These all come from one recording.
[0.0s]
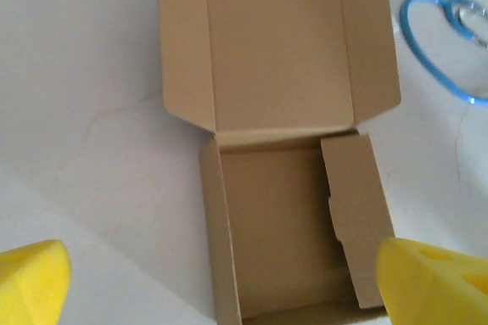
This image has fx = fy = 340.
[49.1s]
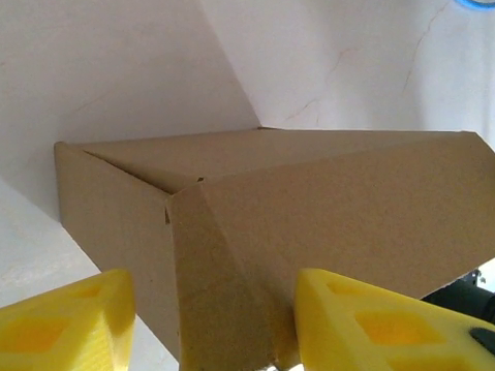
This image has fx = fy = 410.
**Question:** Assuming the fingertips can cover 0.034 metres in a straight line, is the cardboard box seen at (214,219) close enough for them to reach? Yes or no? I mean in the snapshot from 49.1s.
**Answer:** yes

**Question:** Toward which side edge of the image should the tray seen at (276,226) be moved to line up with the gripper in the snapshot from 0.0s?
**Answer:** left

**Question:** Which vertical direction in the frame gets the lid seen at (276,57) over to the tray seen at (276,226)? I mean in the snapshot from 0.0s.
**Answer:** down

